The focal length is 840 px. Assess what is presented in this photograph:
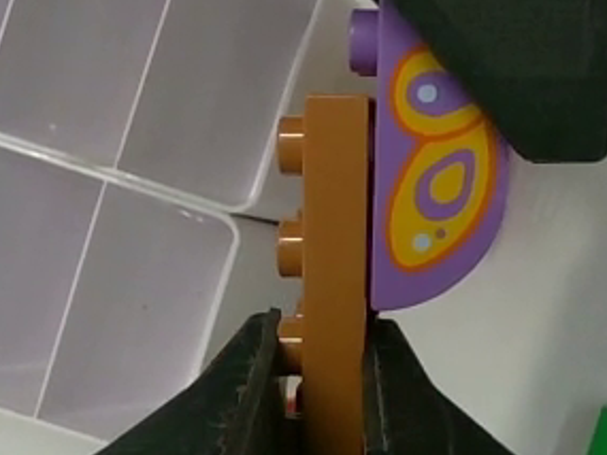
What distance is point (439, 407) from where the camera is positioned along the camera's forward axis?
0.097 m

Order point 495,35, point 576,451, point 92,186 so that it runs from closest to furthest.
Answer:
point 495,35, point 576,451, point 92,186

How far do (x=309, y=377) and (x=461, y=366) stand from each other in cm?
21.3

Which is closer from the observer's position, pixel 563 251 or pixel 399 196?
pixel 399 196

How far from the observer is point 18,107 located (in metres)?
0.331

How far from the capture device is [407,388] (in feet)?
0.342

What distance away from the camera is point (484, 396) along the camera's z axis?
1.050 feet

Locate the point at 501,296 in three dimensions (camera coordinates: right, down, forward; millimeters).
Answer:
(77, 27, 321)

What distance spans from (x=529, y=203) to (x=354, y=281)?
0.215m

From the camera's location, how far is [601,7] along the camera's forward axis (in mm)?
105

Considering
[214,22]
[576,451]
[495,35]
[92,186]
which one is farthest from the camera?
[92,186]

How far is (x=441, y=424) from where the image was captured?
91 mm

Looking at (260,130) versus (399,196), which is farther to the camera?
(260,130)

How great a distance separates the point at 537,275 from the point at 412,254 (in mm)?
209

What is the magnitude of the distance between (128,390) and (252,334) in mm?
235

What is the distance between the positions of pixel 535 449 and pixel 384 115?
0.748 feet

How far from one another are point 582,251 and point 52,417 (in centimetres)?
20.7

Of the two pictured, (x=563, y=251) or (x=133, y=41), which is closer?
(x=563, y=251)

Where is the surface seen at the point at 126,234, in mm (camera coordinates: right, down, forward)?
(-66, 3, 320)

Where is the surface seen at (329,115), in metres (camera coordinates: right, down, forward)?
(0.004, -0.016, 0.120)

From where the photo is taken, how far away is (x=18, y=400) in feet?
1.072

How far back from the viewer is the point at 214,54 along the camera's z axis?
33.0 cm

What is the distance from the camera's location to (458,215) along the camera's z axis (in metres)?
0.118
